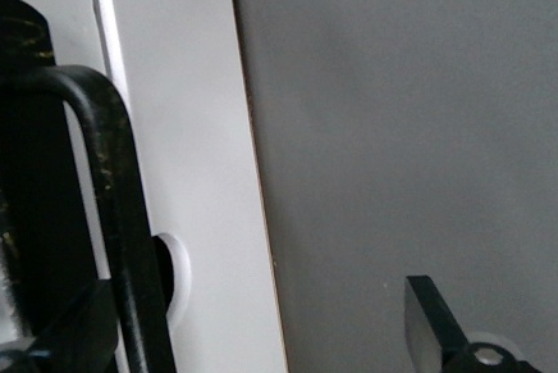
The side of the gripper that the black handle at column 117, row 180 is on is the left.
